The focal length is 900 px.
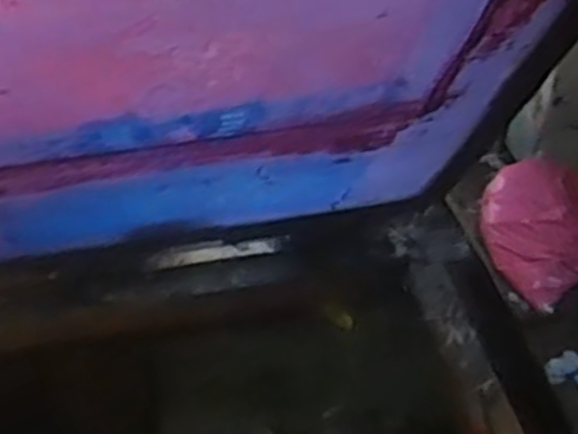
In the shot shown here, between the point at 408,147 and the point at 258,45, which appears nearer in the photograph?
the point at 258,45

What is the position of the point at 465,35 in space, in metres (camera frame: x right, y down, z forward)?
(0.090, -0.093, 0.467)

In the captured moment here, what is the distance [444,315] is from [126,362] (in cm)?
45.5

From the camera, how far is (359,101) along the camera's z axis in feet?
1.71

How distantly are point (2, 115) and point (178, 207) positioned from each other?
21.1cm

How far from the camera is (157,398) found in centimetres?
108.0

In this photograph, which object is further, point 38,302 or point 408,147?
point 38,302

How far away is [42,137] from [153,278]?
0.29 metres

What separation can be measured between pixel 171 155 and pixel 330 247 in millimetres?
270

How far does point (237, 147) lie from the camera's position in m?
0.56

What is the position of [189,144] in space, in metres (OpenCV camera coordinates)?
(-0.060, -0.043, 0.542)

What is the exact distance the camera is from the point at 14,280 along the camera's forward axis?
0.76m

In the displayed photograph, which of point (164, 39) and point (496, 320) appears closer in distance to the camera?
point (164, 39)

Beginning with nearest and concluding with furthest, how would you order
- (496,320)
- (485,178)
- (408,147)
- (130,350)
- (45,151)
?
(45,151), (408,147), (496,320), (485,178), (130,350)

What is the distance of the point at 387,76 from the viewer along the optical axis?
0.49 meters

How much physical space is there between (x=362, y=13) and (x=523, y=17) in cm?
9.2

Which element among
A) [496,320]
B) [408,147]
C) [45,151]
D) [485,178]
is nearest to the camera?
[45,151]

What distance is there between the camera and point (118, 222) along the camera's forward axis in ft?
2.15

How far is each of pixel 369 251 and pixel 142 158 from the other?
0.30 metres

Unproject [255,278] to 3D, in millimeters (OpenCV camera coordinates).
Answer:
(-29, 54, 798)

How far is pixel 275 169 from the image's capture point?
0.62 metres

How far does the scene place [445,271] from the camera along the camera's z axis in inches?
31.23

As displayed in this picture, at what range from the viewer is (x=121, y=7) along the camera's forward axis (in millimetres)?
381
